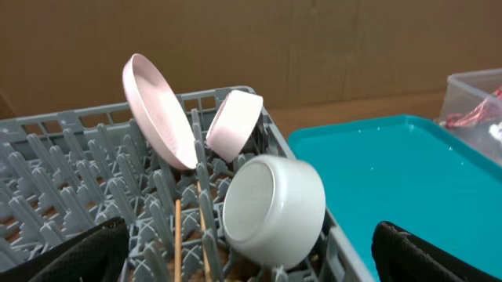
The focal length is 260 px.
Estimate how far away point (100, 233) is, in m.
0.078
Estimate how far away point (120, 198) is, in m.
0.310
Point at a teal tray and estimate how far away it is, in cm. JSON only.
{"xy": [405, 176], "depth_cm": 39.8}
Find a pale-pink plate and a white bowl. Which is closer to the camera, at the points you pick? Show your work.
Pale-pink plate: pixel (159, 114), depth ≈ 40.1 cm
White bowl: pixel (274, 206), depth ≈ 21.7 cm
Depths: 21.7 < 40.1
Closer: white bowl
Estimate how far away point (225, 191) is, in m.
0.379
